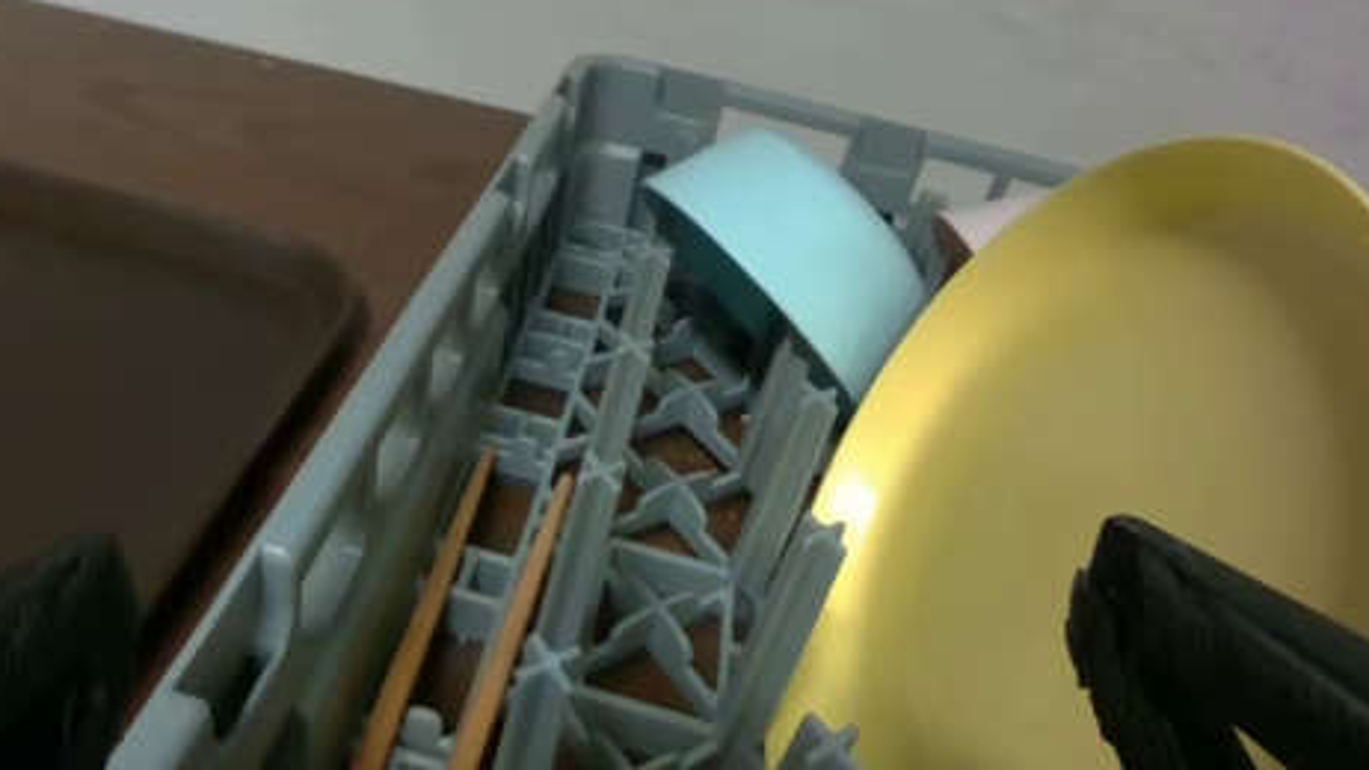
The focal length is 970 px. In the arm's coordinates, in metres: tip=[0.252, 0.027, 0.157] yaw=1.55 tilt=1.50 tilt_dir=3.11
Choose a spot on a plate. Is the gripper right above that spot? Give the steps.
Plate: pixel (1163, 439)
Spot straight below the gripper: below the image
Error right in the image ≈ 0.138 m
Error up in the image ≈ 0.106 m
Image right, in the arm's axes = (cos(yaw), sin(yaw)) = (cos(1.55), sin(1.55)) = (0.021, 1.000)
Image up, in the arm's axes = (-sin(yaw), cos(yaw)) = (-1.000, 0.021)
Move = error right × image right + error up × image up = 0.138 × (0.021, 1.000) + 0.106 × (-1.000, 0.021) = (-0.103, 0.140) m
New position = tip + move = (0.252, 0.027) + (-0.103, 0.140) = (0.149, 0.167) m
Distance to move = √((-0.103)² + 0.140²) = 0.174 m
Lined up (within 0.02 m)? 0.174 ≥ 0.02, so no
